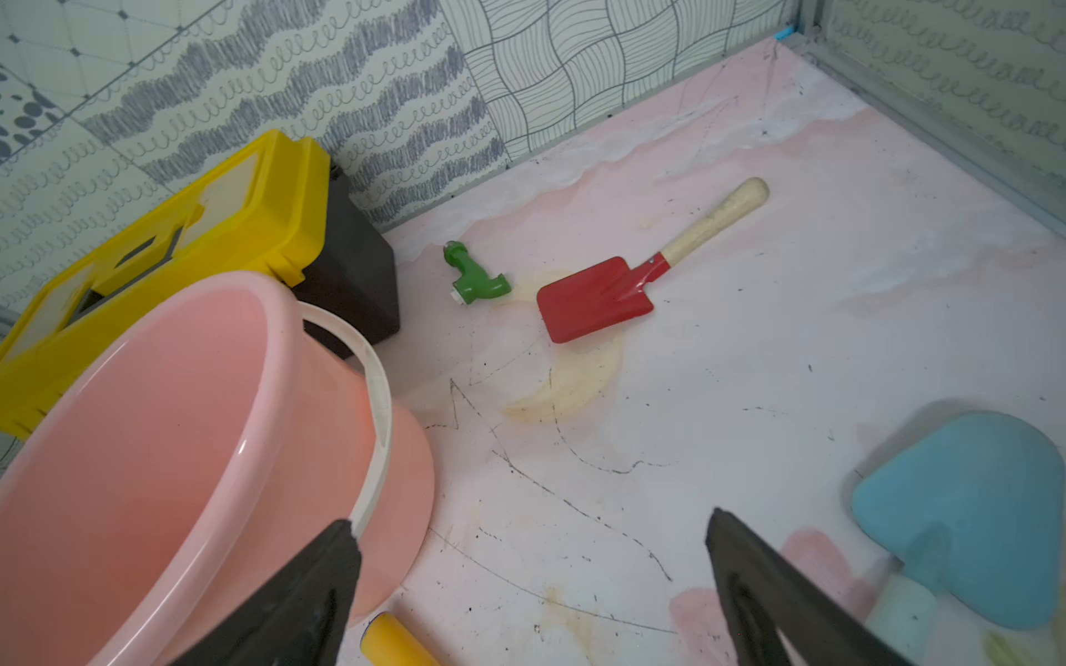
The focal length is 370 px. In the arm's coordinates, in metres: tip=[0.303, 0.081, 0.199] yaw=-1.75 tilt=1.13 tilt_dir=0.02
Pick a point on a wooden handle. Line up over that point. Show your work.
Wooden handle: pixel (749, 195)
Spot straight below the gripper: (639, 585)
Gap right in the image ≈ 0.131 m
Gap up in the image ≈ 0.236 m
Image right, in the arm's axes = (cos(yaw), sin(yaw)) = (cos(-1.75), sin(-1.75)) = (-0.178, -0.984)
Image up, in the arm's axes = (-sin(yaw), cos(yaw)) = (0.984, -0.178)
Move = gap right · image right + gap up · image up = 0.131 · (-0.178, -0.984) + 0.236 · (0.984, -0.178) = (0.209, -0.171) m
New position = tip + move = (0.303, 0.081) + (0.209, -0.171) = (0.512, -0.090) m
Length of the move = √(0.209² + (-0.171)²) = 0.270 m
Lined up already (within 0.02 m)? 0.270 ≥ 0.02, so no
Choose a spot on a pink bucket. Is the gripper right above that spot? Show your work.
Pink bucket: pixel (212, 442)
Spot straight below the gripper: (639, 585)
Gap right in the image ≈ -0.301 m
Gap up in the image ≈ 0.085 m
Image right, in the arm's axes = (cos(yaw), sin(yaw)) = (cos(-1.75), sin(-1.75)) = (-0.178, -0.984)
Image up, in the arm's axes = (-sin(yaw), cos(yaw)) = (0.984, -0.178)
Move = gap right · image right + gap up · image up = -0.301 · (-0.178, -0.984) + 0.085 · (0.984, -0.178) = (0.137, 0.281) m
New position = tip + move = (0.303, 0.081) + (0.137, 0.281) = (0.440, 0.362) m
Length of the move = √(0.137² + 0.281²) = 0.313 m
Lined up (within 0.02 m)? 0.313 ≥ 0.02, so no
